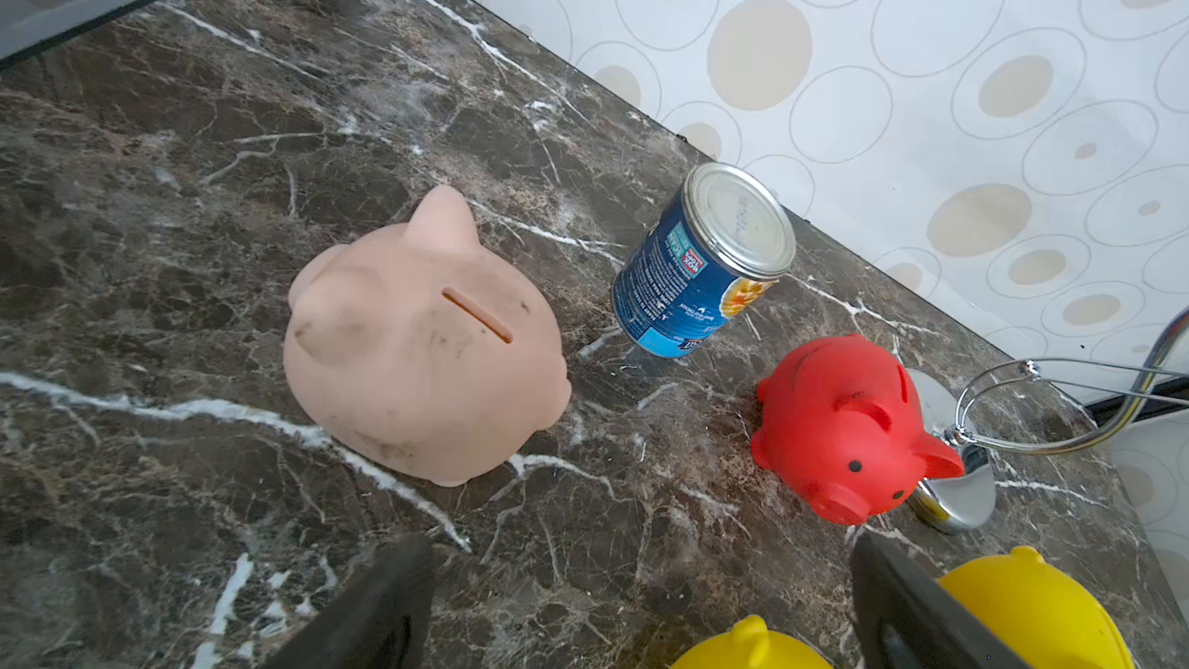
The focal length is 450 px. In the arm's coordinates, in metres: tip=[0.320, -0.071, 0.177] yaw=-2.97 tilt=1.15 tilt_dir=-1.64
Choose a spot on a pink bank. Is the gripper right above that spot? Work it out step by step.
Pink bank: at (418, 334)
Spot straight below the gripper: (474, 610)
Gap right in the picture ≈ -0.055 m
Gap up in the picture ≈ 0.075 m
Picture right, in the arm's axes = (cos(yaw), sin(yaw)) = (cos(-2.97), sin(-2.97)) = (-0.985, -0.171)
Picture up, in the arm's axes = (-sin(yaw), cos(yaw)) = (0.171, -0.985)
Move = gap right * picture right + gap up * picture up = -0.055 * (-0.985, -0.171) + 0.075 * (0.171, -0.985) = (0.067, -0.064) m
New position = tip + move = (0.320, -0.071) + (0.067, -0.064) = (0.387, -0.135) m
Distance to move = sqrt(0.067^2 + (-0.064)^2) = 0.093 m
Lined up (within 0.02 m)? 0.093 >= 0.02, so no
